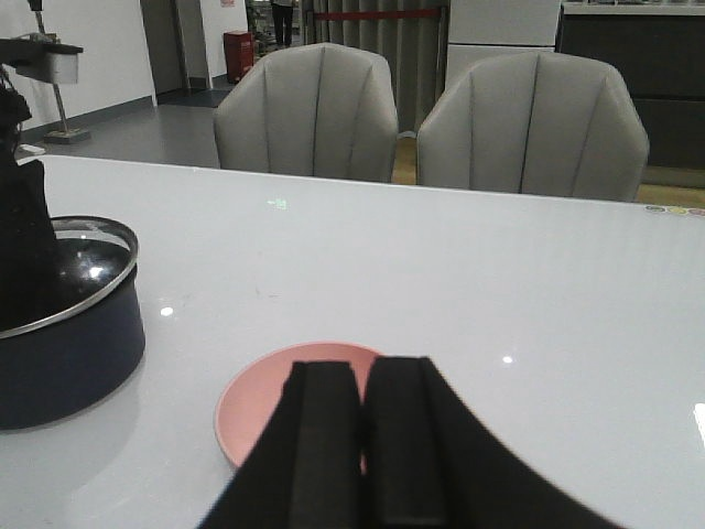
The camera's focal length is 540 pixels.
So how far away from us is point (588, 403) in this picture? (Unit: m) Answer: 0.436
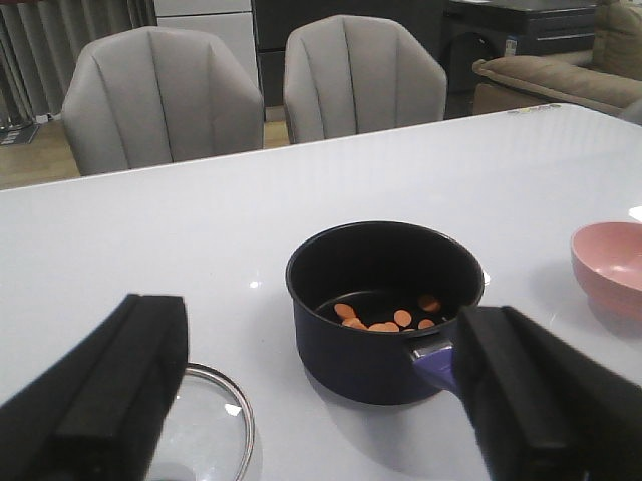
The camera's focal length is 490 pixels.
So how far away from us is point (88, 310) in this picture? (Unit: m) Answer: 0.538
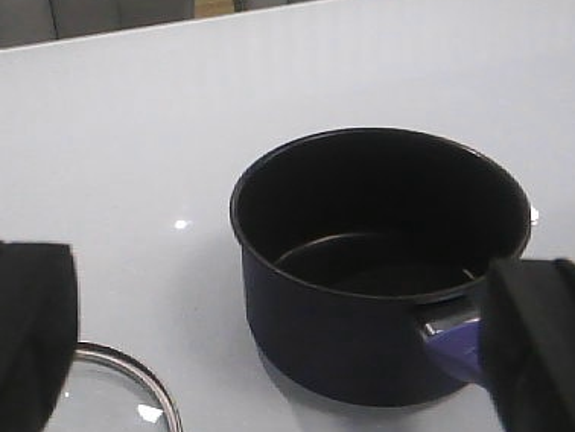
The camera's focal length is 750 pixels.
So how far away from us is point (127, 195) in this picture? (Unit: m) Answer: 0.605
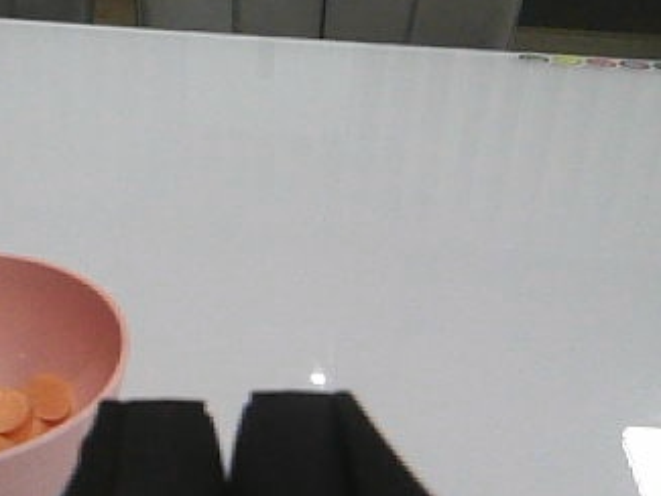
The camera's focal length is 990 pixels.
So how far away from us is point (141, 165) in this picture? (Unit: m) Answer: 0.620
